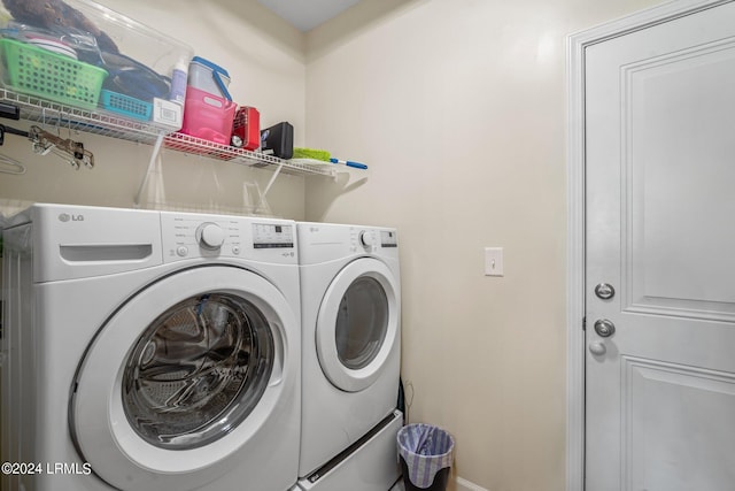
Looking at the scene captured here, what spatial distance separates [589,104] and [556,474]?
1.43 m

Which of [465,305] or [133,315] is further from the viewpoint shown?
[465,305]

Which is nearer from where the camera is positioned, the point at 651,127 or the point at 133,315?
the point at 133,315

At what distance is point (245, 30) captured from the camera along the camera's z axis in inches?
70.6

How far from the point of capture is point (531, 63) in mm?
1313

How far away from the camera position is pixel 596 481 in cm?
119

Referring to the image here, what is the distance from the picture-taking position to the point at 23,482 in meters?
0.75

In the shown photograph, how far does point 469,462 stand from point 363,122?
181 cm

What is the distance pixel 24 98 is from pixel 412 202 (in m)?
1.43

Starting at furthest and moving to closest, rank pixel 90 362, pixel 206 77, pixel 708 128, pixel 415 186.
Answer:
pixel 415 186 > pixel 206 77 > pixel 708 128 > pixel 90 362

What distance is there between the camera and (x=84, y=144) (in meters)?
1.25

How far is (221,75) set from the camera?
55.0 inches

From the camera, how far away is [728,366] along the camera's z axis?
0.98 m

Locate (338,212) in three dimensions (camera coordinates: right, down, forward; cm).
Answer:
(-18, -20, 196)

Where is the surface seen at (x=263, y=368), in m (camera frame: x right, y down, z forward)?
(-0.34, 0.40, 1.05)

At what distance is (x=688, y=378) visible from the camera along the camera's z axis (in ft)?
3.43

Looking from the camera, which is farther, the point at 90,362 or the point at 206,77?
the point at 206,77

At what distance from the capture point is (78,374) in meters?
0.66

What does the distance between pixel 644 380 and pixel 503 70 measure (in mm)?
1304

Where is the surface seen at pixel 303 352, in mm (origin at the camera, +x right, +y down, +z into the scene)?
(-221, 370, 1108)

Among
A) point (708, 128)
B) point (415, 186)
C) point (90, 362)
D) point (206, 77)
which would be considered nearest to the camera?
point (90, 362)

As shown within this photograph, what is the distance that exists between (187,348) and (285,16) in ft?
6.59

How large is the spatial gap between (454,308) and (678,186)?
0.91 m
